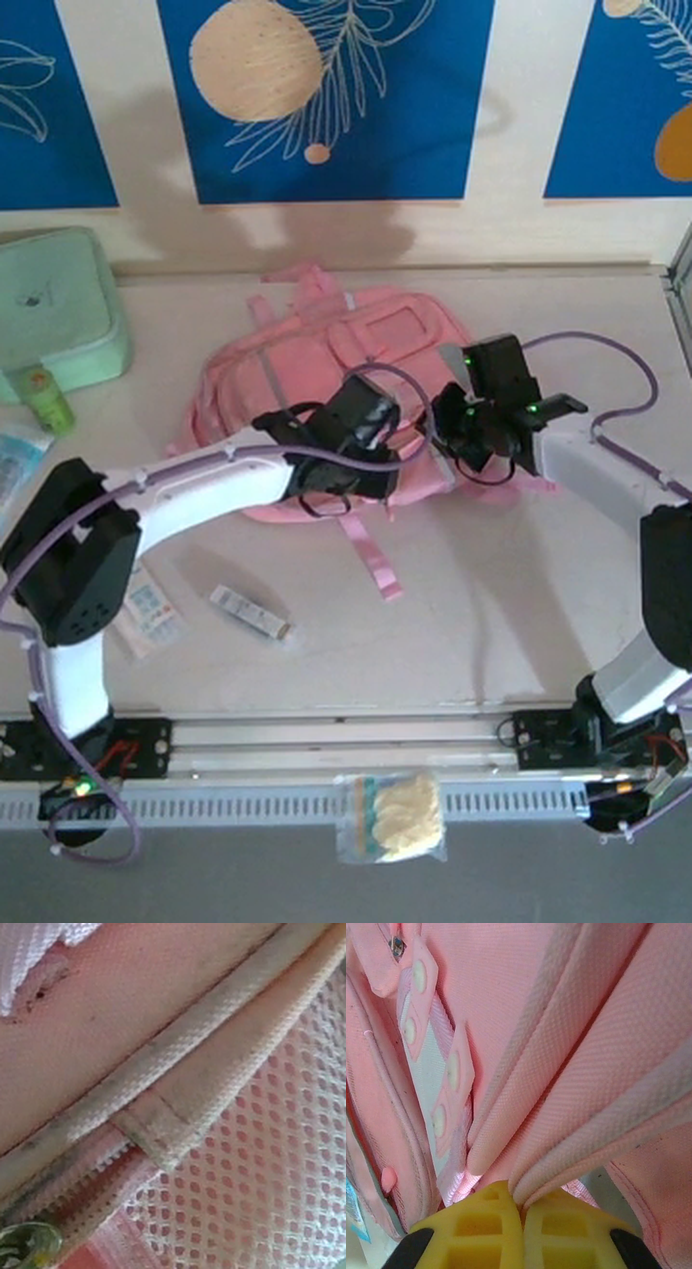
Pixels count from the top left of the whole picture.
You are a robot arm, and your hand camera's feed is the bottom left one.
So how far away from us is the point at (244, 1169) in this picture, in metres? 0.103 m
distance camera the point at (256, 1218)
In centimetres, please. 10.4 cm
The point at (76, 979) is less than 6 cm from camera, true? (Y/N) N
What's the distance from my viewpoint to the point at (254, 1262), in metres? 0.104 m
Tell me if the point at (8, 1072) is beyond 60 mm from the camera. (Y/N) Y
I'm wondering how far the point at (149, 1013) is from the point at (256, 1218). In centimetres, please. 4.0 cm
